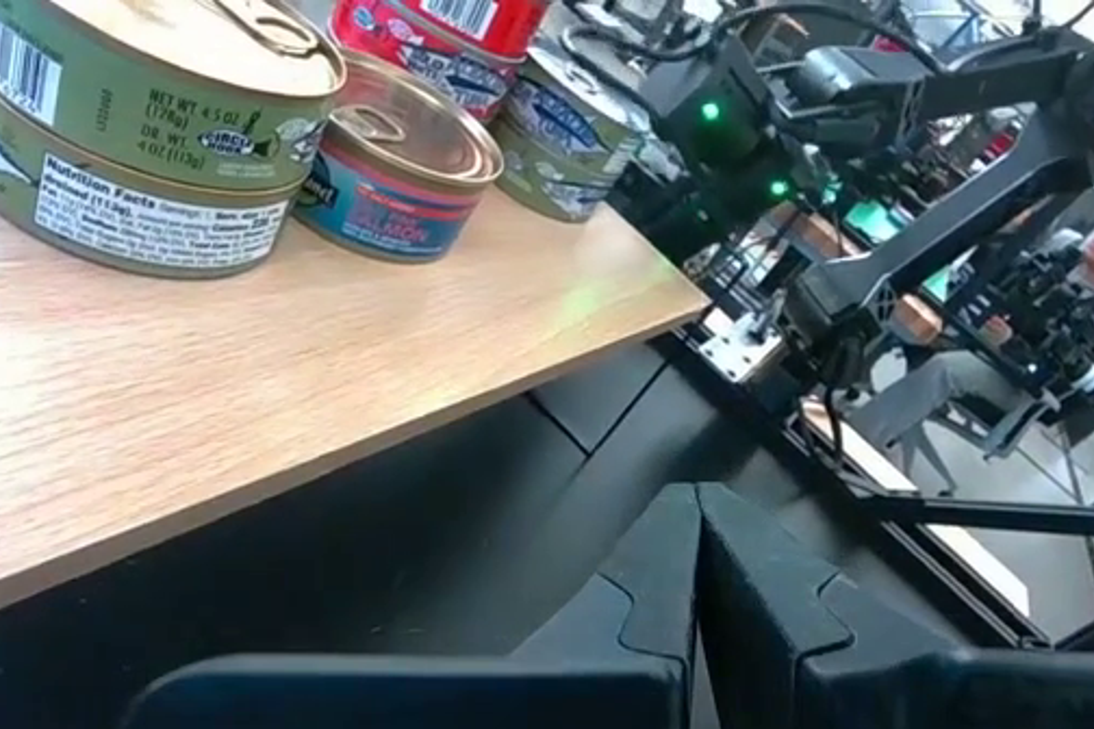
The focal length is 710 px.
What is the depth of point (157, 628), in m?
0.278
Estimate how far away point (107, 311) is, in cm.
18.4
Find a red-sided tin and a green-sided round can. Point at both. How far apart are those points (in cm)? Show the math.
Red-sided tin: pixel (469, 72), depth ≈ 32.1 cm
Green-sided round can: pixel (548, 183), depth ≈ 37.6 cm
Difference across the image ≈ 4.5 cm
Depth difference = 37.6 − 32.1 = 5.5 cm
Total distance = √(difference across the image² + depth difference²) = √(4.5² + 5.5²) = 7.1 cm
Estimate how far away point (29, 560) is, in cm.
13.5
